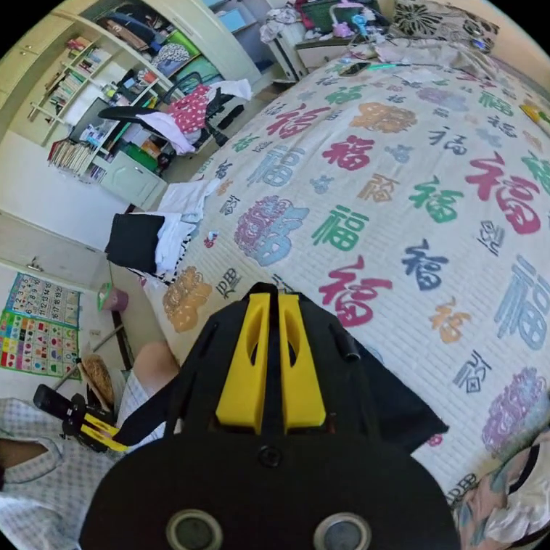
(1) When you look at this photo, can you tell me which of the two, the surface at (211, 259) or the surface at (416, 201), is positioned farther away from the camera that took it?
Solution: The surface at (211, 259)
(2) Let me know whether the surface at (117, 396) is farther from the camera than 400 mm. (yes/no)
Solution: Yes
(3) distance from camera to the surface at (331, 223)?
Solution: 399 mm
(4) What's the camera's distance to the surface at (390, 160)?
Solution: 382 mm
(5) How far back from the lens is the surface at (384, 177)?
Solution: 376 mm
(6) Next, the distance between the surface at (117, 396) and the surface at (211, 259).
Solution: 921 mm
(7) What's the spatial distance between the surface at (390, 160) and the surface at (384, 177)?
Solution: 58 mm
